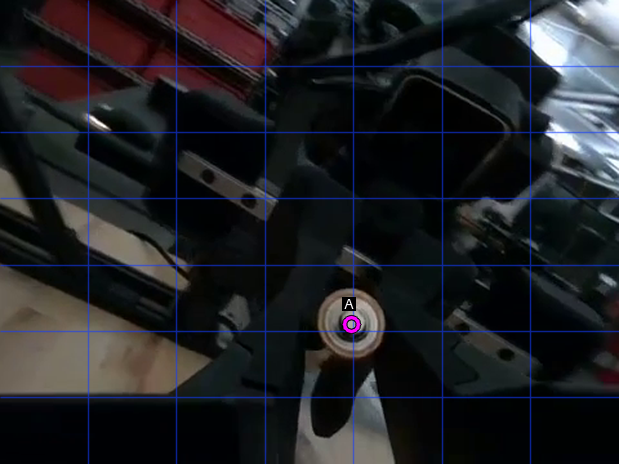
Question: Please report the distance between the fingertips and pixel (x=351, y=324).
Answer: 0.019 metres

